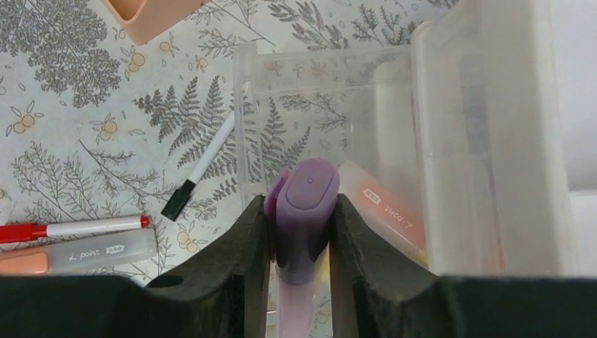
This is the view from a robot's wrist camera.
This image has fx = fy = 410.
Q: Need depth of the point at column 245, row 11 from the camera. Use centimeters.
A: 35 centimeters
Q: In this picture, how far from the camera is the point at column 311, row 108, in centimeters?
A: 36 centimeters
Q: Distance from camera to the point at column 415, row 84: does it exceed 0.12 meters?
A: Yes
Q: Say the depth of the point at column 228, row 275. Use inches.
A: 3 inches
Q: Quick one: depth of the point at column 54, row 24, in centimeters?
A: 33 centimeters
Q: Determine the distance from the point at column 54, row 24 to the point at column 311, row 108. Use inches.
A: 9 inches
